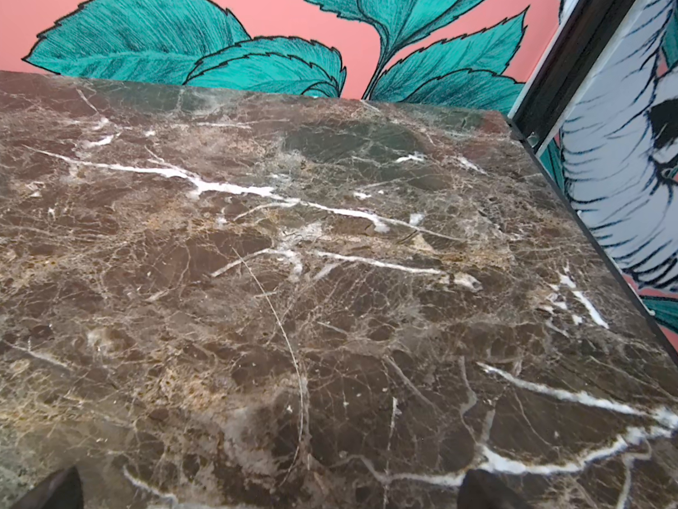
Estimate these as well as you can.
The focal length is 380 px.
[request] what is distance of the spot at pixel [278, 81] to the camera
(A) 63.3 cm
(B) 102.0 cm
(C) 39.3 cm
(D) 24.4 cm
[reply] (C) 39.3 cm
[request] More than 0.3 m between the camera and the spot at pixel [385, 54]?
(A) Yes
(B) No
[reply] (A) Yes
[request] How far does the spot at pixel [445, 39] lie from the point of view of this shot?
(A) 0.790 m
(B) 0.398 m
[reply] (B) 0.398 m
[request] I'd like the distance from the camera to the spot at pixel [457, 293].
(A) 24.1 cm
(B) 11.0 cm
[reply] (A) 24.1 cm
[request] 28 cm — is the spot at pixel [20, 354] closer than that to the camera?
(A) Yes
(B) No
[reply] (A) Yes
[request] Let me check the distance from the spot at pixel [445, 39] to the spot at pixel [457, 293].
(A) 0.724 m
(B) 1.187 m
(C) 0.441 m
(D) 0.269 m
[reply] (D) 0.269 m
